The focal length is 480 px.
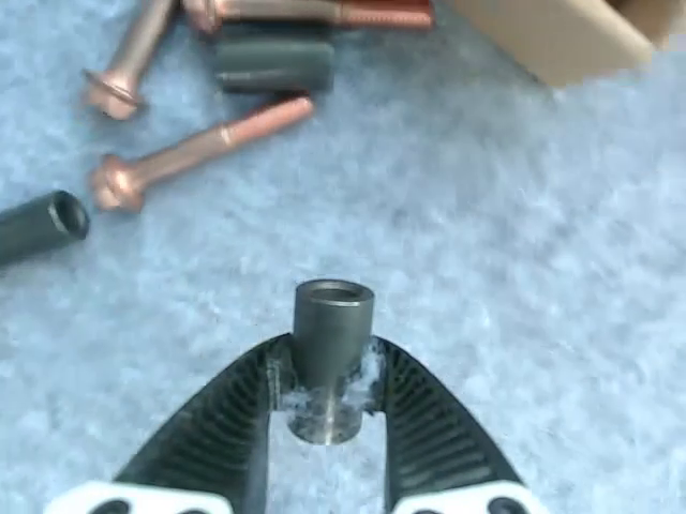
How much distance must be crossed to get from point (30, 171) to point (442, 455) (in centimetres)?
15.8

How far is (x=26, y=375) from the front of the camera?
0.581ft

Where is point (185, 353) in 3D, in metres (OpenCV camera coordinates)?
(-0.062, 0.035, 0.176)

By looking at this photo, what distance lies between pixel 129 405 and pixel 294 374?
10.2 cm

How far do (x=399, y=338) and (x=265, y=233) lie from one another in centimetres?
6.1

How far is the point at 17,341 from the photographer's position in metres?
0.174

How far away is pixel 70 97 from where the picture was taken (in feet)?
0.514

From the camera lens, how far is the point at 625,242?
170 mm

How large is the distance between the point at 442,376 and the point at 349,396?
3.15 inches

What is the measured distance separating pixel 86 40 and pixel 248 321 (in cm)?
10.5

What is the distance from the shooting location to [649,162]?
165 mm

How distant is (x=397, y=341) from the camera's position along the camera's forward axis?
0.177m

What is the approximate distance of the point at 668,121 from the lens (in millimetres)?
162

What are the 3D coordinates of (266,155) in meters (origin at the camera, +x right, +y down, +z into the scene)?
(-0.030, -0.034, 0.162)

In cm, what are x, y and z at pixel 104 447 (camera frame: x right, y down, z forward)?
(-9.5, 7.2, 18.3)

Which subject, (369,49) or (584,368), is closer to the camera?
(369,49)

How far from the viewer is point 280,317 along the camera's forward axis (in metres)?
0.174

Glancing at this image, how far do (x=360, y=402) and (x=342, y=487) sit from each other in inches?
3.88

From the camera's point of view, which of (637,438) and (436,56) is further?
(637,438)

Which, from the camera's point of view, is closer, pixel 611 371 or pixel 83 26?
pixel 83 26

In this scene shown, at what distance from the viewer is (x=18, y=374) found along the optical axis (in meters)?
0.177
